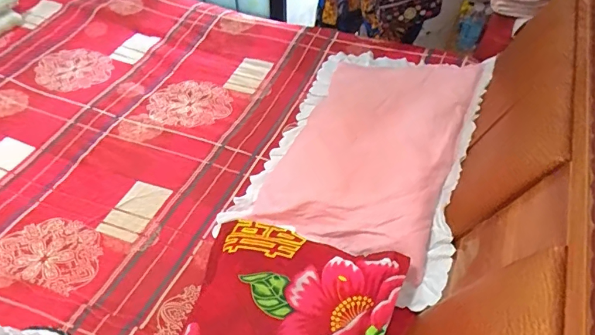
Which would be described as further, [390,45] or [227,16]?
[227,16]

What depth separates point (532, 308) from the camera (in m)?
0.50

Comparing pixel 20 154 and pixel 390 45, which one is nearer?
pixel 20 154

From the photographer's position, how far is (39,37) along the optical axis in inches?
56.51

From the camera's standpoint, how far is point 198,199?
105.4cm

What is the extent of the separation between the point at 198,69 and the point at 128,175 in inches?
18.03

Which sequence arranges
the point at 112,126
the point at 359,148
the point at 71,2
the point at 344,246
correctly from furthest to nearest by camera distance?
the point at 71,2, the point at 112,126, the point at 359,148, the point at 344,246

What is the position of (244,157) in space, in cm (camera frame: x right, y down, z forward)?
(-14.1, -2.6, 113.1)

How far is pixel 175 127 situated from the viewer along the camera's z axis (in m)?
1.20

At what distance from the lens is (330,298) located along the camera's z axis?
745 mm

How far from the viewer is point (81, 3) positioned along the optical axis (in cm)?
155.0

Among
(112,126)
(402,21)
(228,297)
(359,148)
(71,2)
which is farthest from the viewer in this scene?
(71,2)

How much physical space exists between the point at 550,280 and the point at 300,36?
1.18 metres

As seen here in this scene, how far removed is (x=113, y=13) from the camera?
1.51 metres

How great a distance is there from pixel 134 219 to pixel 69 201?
0.18 m

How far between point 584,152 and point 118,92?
1192mm

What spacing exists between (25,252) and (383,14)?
1124mm

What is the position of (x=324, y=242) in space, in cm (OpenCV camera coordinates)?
(5.5, 15.5, 88.7)

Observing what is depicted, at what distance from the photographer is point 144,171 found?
1.10 metres

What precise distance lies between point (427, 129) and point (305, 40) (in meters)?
0.64

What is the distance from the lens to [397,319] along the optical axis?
79.3 centimetres

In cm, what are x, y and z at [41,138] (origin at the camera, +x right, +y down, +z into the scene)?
(-71.3, -8.1, 118.7)

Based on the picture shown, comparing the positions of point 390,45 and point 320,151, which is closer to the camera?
point 320,151
